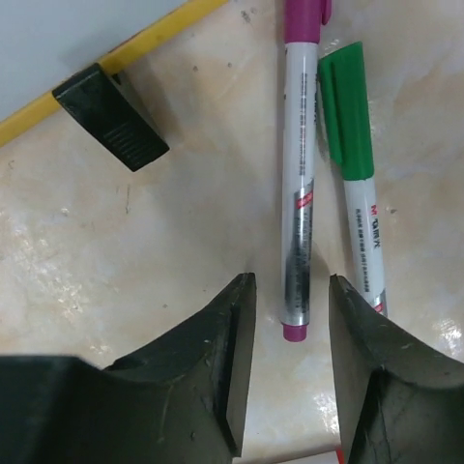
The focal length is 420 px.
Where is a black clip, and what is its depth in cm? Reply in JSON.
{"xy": [109, 116], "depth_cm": 10.4}
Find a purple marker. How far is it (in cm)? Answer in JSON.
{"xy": [298, 193], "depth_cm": 13.7}
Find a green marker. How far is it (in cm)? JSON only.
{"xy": [351, 184], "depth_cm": 14.1}
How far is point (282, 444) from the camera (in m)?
0.175
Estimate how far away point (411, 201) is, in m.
0.151
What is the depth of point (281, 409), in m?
0.170
